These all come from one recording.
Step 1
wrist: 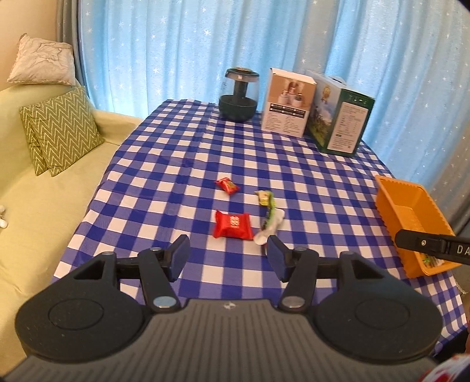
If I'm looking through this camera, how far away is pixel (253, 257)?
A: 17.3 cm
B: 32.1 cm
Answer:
B
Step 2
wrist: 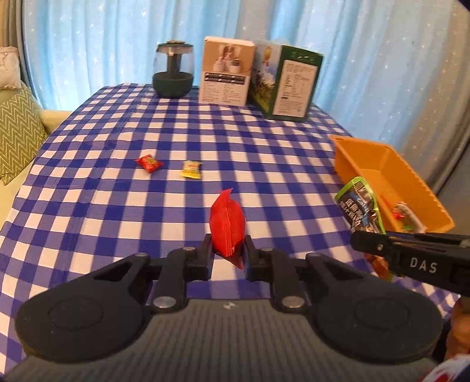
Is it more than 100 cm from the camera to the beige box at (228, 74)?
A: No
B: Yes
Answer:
A
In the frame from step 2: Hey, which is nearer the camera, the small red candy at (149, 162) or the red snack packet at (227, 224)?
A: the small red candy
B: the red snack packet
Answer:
B
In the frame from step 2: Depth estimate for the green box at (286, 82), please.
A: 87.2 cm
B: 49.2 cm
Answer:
B
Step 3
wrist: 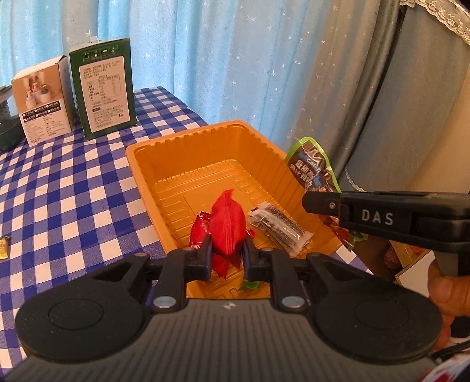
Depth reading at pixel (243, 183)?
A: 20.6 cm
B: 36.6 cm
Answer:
B
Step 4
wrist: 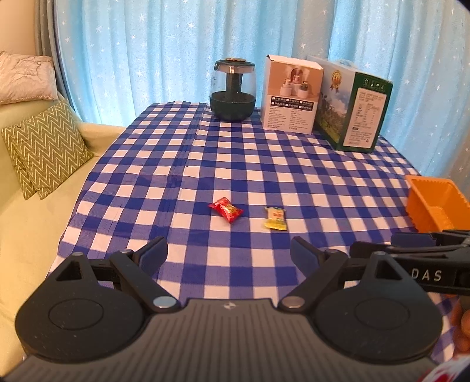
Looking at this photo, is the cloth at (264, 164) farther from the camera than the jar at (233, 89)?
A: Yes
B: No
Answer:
B
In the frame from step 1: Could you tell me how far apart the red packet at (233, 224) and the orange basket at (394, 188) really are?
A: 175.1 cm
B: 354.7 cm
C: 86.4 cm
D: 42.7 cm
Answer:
D
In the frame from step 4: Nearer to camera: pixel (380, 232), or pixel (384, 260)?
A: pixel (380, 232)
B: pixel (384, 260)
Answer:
B
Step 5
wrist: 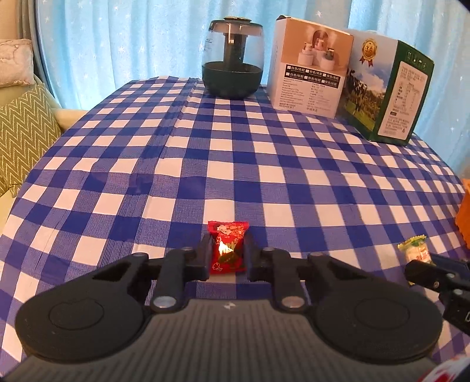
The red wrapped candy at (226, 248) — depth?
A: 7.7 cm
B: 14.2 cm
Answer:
B
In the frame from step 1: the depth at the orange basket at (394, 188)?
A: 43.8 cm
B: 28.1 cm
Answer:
A
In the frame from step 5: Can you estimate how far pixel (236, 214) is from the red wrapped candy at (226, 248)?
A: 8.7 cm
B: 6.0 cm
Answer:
B
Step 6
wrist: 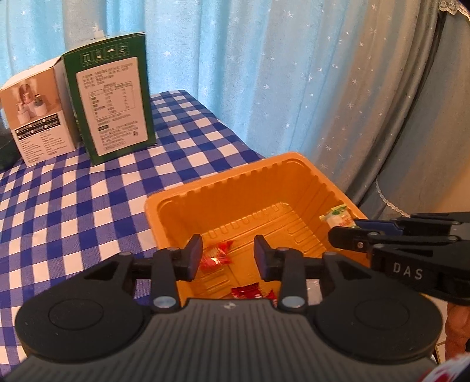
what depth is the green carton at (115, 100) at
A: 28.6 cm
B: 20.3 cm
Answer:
A
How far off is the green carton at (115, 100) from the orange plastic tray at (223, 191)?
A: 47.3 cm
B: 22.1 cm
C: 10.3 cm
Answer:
B
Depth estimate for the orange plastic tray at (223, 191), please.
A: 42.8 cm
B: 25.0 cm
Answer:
B
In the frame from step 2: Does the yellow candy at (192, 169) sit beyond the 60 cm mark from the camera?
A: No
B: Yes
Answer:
A
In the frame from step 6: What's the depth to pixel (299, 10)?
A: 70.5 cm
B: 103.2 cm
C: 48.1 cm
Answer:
C
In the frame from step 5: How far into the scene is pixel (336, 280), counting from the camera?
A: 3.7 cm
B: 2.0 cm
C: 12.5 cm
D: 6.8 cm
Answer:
D
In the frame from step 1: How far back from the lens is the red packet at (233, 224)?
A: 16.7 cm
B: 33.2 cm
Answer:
B
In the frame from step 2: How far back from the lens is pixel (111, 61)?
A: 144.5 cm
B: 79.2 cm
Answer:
B
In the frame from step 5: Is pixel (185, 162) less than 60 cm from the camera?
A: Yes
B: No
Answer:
A
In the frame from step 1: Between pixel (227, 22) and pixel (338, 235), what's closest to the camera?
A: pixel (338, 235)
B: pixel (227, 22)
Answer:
A
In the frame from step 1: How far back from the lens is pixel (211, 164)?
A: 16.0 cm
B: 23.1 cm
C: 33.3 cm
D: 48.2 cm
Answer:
D
